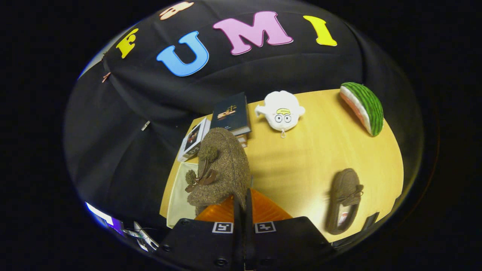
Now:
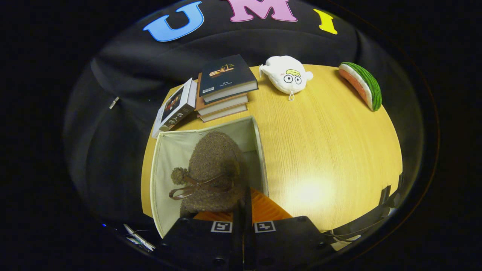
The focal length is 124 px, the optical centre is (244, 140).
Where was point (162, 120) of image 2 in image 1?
[185, 149]
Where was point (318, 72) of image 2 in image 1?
[318, 99]
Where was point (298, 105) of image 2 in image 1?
[288, 142]
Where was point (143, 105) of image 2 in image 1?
[171, 130]
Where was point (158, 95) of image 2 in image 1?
[184, 123]
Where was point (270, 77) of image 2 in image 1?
[265, 117]
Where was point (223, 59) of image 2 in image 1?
[230, 98]
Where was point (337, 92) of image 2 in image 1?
[333, 121]
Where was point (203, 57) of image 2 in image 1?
[218, 94]
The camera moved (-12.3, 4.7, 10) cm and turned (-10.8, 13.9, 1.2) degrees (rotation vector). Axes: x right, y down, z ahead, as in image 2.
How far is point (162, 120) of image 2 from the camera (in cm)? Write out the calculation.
Match in image 1: (185, 149)
Lens distortion: too large to triangulate
Depth ≈ 38.6 cm
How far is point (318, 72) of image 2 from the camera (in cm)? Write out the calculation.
Match in image 1: (318, 99)
Lens distortion: too large to triangulate
Depth ≈ 44.0 cm
